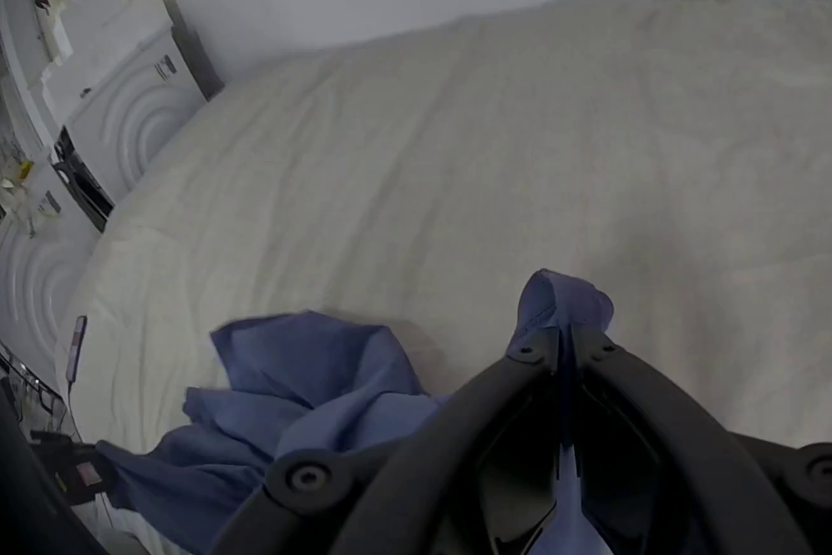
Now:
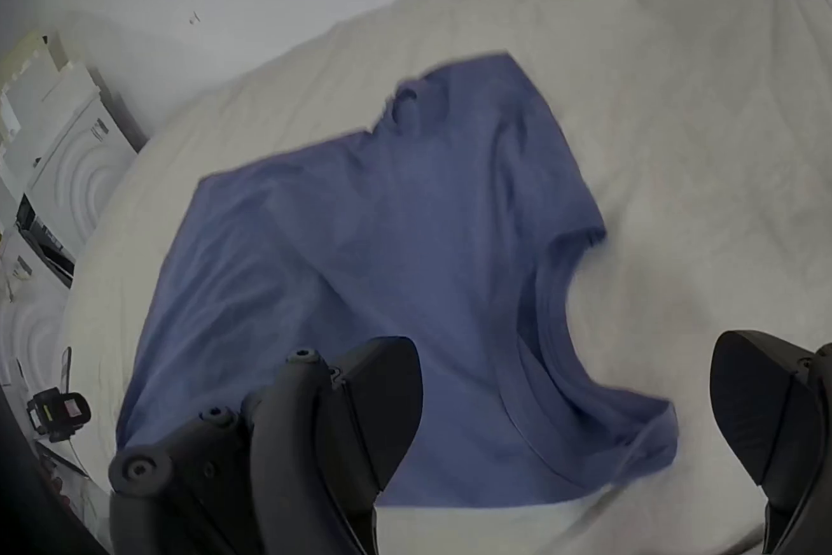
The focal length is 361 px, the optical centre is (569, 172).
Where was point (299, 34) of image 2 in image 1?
[413, 16]
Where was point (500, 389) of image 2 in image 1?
out of view
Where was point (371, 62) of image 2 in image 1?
[517, 115]
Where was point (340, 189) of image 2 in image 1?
hidden
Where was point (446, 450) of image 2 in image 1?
out of view
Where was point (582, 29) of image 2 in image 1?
out of view
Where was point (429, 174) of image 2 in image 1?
hidden
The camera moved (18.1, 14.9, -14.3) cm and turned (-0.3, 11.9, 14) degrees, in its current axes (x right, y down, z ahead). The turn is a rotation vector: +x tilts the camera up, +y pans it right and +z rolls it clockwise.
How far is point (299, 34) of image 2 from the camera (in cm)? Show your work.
Match in image 1: (413, 16)
Lens distortion: too large to triangulate
Depth ≈ 86.9 cm
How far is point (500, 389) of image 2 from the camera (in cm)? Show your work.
Match in image 1: out of view, so can't triangulate
Depth ≈ 20.1 cm
